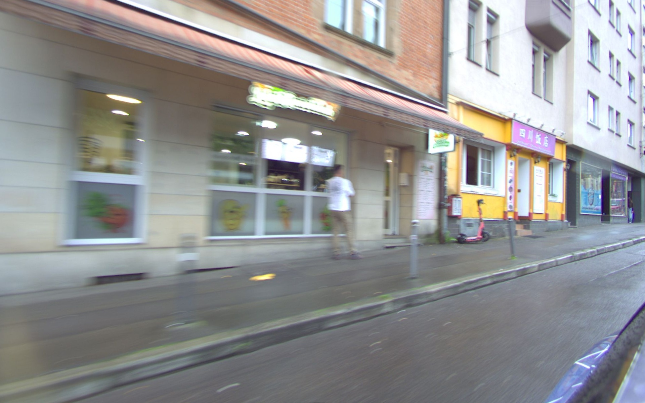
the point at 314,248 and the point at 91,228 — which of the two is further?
the point at 314,248

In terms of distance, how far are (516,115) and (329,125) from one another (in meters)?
8.19

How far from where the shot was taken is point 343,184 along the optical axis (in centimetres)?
659

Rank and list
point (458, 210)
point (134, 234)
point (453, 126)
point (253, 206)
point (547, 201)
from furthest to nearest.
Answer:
point (547, 201) > point (458, 210) > point (453, 126) > point (253, 206) > point (134, 234)

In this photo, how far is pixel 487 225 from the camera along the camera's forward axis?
10382mm

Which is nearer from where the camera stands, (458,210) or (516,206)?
(458,210)

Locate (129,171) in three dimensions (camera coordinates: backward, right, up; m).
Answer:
(-5.07, -2.87, 0.38)

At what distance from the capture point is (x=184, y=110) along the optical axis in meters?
5.29

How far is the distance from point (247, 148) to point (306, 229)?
14.5 feet

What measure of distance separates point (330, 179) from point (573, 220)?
14.4 meters

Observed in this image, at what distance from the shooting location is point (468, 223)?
9727 mm

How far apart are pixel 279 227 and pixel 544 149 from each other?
36.3 feet

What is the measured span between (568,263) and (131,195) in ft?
29.7

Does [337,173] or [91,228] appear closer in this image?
[91,228]

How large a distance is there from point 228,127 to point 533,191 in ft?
36.2

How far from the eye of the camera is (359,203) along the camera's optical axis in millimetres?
7440

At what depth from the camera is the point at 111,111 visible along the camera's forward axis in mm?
7274

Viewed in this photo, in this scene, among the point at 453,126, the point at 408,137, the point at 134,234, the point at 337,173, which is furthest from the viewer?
the point at 408,137

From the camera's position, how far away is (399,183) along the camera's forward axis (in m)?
8.96

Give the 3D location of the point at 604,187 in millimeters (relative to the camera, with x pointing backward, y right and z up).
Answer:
(-17251, 14818, 484)

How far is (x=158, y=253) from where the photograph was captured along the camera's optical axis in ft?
16.5

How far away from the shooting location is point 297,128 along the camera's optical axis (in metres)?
8.43

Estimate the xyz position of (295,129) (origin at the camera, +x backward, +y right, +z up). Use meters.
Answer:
(-8.53, -0.58, 1.68)
